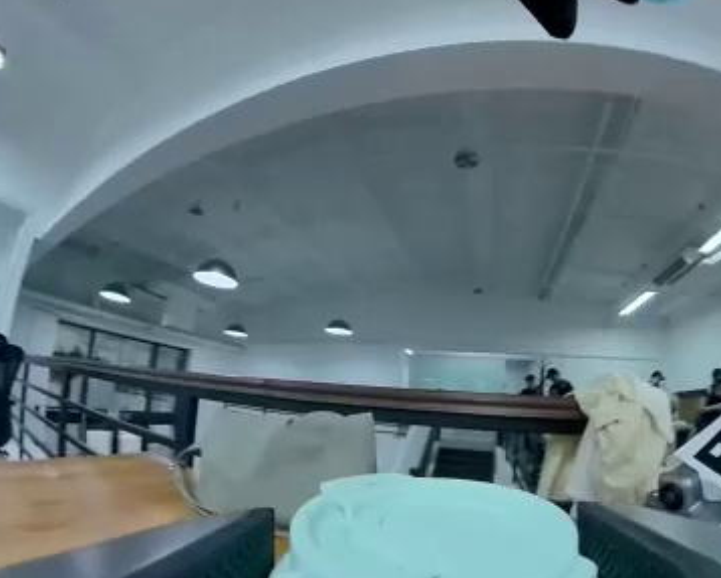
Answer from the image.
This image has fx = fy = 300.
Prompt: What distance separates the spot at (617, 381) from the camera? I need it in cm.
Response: Approx. 42.7cm.

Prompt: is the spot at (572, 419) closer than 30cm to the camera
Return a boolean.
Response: False

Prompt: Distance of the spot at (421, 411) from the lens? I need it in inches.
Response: Approx. 22.0in.

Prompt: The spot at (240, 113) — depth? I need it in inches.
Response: Approx. 58.1in.

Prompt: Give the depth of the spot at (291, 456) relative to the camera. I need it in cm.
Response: Approx. 41.4cm.

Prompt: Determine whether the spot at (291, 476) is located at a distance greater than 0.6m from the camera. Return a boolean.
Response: False

